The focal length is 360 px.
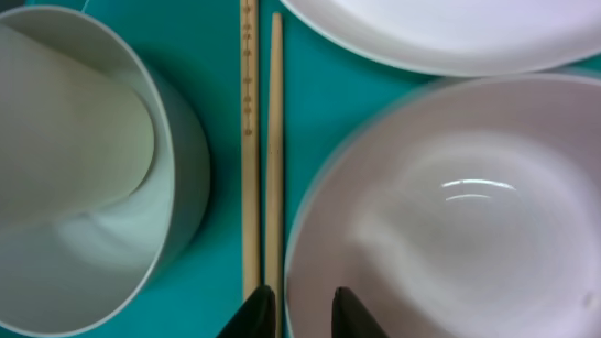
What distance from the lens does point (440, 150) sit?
12.4cm

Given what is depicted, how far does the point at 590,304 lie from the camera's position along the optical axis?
0.391 feet

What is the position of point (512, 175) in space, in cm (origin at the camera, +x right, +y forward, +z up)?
(7.3, 12.1, -0.2)

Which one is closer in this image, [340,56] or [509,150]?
[509,150]

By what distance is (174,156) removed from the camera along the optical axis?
0.390ft

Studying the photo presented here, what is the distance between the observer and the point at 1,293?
0.455 ft

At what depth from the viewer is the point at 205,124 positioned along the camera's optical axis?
16.3cm

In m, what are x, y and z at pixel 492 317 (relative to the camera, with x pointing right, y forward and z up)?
(0.069, 0.126, -0.053)

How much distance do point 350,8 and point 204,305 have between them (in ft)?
0.472

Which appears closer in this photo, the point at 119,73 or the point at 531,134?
the point at 531,134

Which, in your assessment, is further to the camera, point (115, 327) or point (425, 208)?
point (115, 327)

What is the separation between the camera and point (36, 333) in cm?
12.9

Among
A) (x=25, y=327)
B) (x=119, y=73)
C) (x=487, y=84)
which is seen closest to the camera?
(x=487, y=84)

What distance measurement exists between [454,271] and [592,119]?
6.5 cm

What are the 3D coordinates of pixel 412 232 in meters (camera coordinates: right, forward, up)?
(0.041, 0.131, -0.024)

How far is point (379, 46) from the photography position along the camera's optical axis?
12.7 cm

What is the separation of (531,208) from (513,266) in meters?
0.021

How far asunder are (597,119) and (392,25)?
0.237ft

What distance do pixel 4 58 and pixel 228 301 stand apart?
122mm

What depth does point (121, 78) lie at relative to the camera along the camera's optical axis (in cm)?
16.1

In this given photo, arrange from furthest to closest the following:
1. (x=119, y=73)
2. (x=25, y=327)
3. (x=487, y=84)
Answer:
(x=119, y=73) > (x=25, y=327) > (x=487, y=84)

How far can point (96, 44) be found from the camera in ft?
0.479

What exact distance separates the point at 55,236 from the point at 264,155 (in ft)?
0.356
